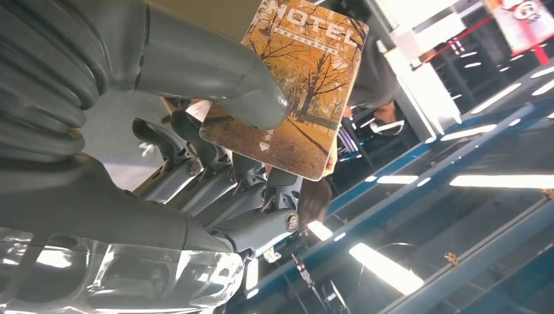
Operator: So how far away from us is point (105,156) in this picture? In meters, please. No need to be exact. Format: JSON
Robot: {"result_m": 3.3}
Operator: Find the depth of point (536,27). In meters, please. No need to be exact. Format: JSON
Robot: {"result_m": 0.6}
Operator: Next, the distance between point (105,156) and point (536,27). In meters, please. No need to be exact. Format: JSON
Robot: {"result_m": 3.7}
